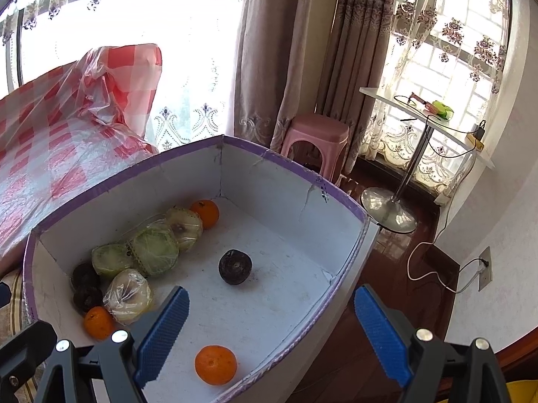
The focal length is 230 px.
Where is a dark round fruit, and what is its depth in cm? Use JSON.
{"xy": [235, 265], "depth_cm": 27.3}
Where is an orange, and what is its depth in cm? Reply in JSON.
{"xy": [214, 361], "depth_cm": 18.3}
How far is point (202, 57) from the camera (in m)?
0.785
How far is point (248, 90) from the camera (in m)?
0.913
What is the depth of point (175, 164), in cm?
28.7
